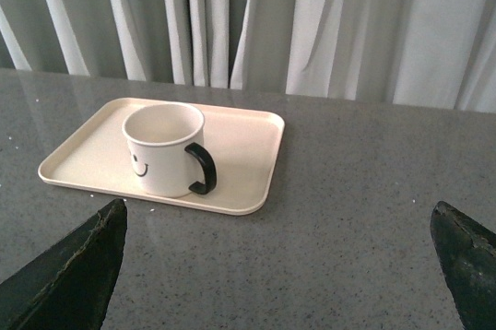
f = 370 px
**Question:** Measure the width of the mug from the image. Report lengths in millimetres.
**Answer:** 85 millimetres.

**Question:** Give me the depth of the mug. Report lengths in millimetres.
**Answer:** 402 millimetres.

